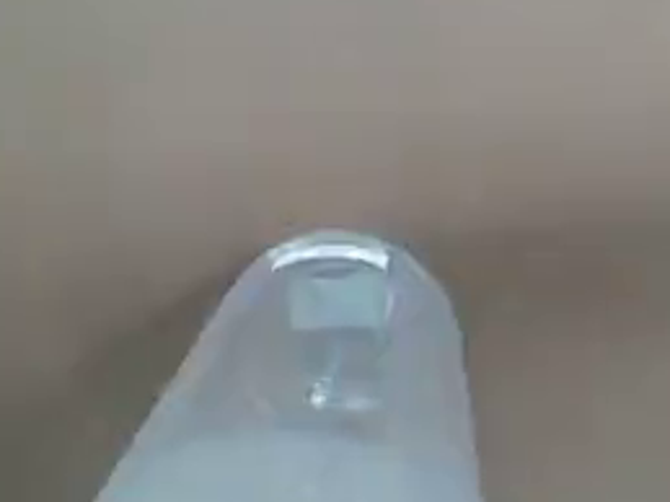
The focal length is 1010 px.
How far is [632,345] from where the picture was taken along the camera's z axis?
0.363m

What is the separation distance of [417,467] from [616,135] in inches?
6.93

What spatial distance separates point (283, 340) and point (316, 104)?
0.106 meters

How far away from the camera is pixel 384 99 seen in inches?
13.72

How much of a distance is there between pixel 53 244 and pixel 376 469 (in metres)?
0.207

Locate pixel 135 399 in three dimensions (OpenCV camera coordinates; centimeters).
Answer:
(-7.5, 5.7, 38.6)

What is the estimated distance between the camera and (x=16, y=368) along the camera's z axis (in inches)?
15.21

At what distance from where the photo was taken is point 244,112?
0.354 m

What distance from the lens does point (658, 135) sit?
343 mm

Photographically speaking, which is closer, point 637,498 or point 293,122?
point 293,122

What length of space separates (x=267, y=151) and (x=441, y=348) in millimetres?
95

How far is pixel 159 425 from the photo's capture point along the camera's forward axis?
0.241 m

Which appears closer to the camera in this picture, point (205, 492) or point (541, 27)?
point (205, 492)

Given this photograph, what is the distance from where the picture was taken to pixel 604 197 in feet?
1.150

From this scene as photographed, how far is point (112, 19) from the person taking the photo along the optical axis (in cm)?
35.0

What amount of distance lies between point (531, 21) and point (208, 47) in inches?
4.32

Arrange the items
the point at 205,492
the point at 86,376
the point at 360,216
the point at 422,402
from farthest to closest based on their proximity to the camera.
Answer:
the point at 86,376 → the point at 360,216 → the point at 422,402 → the point at 205,492

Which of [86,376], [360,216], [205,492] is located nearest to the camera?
[205,492]

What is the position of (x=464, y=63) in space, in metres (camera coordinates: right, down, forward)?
(0.044, -0.064, 0.343)

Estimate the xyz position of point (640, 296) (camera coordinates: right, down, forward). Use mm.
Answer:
(111, 16, 359)

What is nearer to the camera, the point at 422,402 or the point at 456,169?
the point at 422,402

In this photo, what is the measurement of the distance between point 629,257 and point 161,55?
0.178 metres

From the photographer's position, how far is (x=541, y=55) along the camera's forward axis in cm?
34.0
